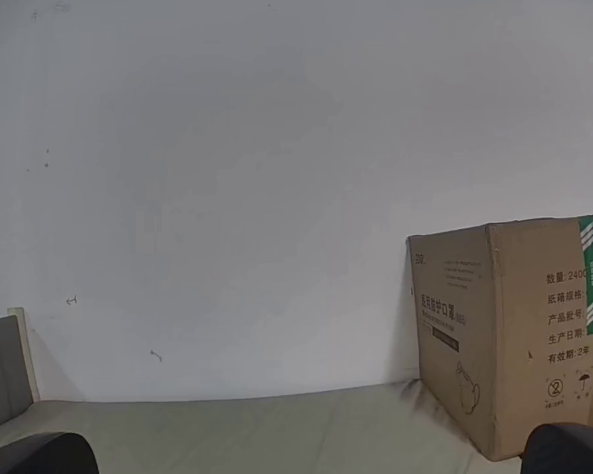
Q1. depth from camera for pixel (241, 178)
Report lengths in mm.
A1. 1290 millimeters

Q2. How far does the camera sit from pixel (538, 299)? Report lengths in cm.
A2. 63.3 centimeters

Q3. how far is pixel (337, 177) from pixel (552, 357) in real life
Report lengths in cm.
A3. 87.9 centimeters

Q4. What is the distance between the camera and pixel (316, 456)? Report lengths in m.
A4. 0.771 meters

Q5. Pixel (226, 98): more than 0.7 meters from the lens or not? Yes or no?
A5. yes

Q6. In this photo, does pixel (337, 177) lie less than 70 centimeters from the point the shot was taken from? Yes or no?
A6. no

